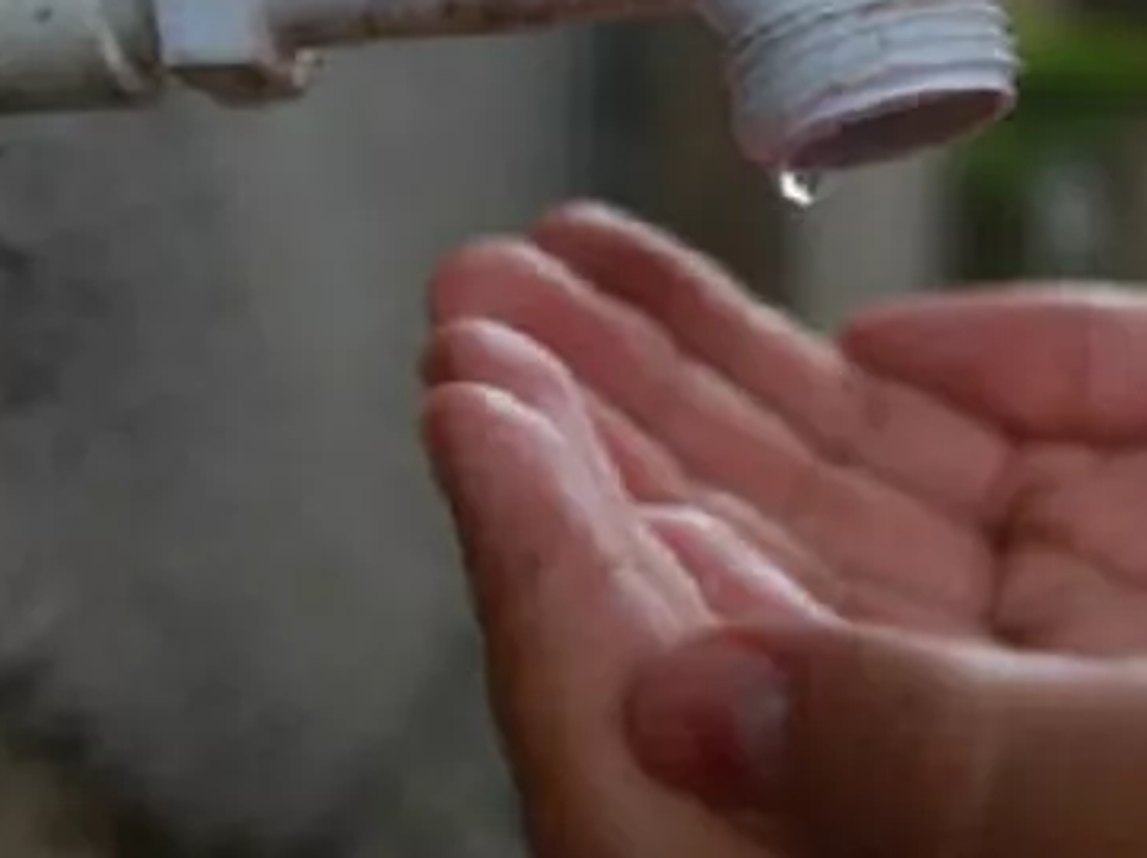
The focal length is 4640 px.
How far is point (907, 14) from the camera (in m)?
0.42
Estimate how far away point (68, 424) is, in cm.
50.8
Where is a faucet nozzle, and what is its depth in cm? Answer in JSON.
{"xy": [872, 77], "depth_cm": 41.6}
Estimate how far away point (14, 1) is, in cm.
41.0
